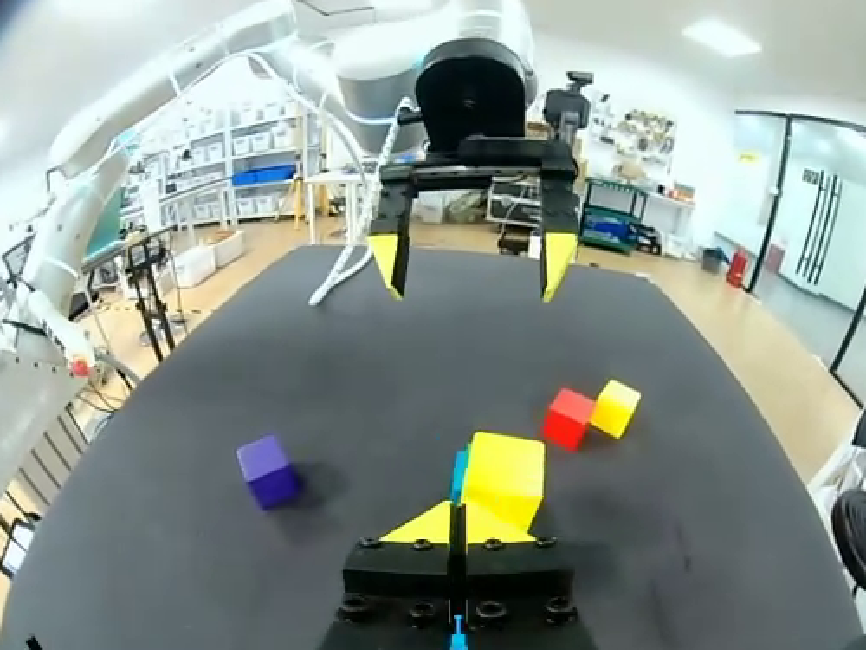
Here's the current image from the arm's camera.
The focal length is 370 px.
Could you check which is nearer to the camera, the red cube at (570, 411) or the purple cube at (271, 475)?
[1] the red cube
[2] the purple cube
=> [2] the purple cube
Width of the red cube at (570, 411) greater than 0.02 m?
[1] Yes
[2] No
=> [1] Yes
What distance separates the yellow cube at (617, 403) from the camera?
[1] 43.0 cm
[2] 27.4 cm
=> [2] 27.4 cm
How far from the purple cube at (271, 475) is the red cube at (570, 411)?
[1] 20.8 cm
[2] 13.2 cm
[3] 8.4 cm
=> [1] 20.8 cm
